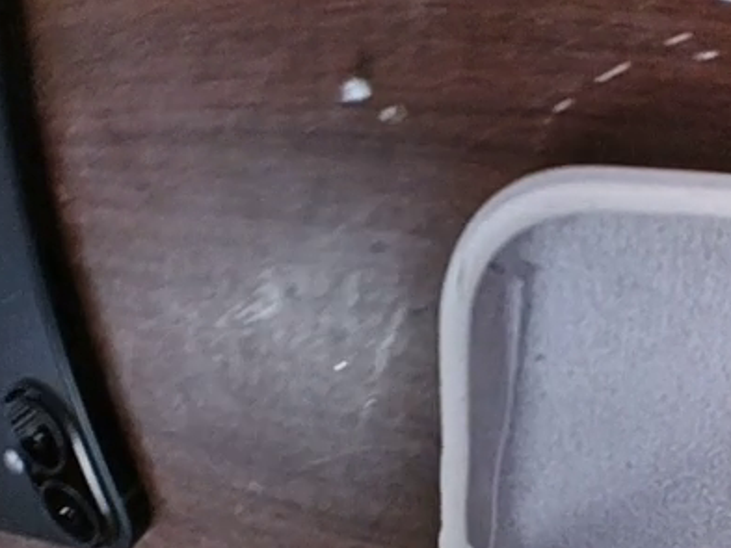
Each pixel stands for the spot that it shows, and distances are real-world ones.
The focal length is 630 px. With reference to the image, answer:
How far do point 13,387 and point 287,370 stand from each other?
0.202ft

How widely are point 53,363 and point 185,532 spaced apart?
4.3cm

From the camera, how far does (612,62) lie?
0.07 meters

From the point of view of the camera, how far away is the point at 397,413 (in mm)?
94

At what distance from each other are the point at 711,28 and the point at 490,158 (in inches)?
1.31

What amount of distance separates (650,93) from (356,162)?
0.04m

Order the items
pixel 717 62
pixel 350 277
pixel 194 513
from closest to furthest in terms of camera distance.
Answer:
pixel 717 62, pixel 350 277, pixel 194 513

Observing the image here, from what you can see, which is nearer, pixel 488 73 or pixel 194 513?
pixel 488 73

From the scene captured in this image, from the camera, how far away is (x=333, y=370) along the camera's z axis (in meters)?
0.10

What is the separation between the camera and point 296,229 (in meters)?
0.09

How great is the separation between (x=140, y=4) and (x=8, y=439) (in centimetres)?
9.2

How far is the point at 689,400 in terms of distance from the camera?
0.245 ft

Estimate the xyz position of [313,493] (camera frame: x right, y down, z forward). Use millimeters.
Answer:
(-10, 37, 104)

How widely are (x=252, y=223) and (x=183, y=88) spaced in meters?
0.02

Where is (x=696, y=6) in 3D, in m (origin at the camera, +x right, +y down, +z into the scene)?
(0.039, -0.034, 0.065)

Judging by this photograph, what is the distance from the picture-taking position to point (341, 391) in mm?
96

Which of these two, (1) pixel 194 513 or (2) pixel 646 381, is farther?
(1) pixel 194 513

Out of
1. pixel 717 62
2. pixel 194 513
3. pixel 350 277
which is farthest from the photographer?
pixel 194 513

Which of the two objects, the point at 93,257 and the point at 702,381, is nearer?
the point at 702,381

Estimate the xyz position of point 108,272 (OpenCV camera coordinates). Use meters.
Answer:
(-0.045, -0.001, 0.104)

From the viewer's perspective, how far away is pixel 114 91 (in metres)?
0.09

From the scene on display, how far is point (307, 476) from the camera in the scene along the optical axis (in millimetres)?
103

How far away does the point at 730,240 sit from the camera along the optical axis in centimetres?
6.7
